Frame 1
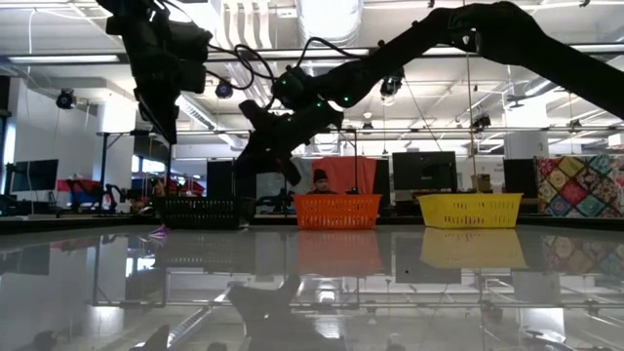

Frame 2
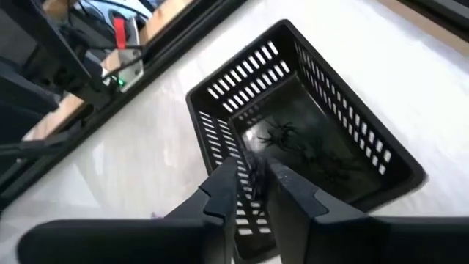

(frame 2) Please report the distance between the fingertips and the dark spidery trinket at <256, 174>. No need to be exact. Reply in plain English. About 4 in straight-line.
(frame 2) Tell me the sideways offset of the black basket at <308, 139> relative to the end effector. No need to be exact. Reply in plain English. Something like 2 in to the right.
